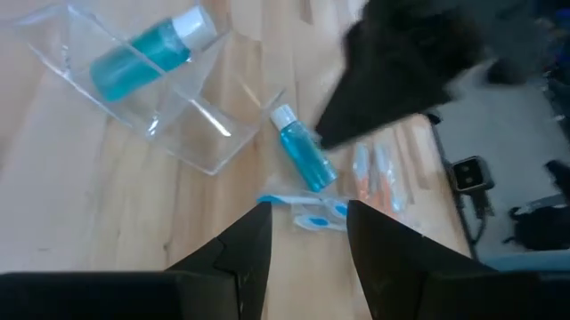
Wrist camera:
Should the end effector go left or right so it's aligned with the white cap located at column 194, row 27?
left

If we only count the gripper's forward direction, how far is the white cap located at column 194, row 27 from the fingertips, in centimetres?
10.6 centimetres

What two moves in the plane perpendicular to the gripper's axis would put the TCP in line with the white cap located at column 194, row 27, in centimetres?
left: 7.0 centimetres, up: 7.4 centimetres

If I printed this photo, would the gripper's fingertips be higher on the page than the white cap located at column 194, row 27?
no

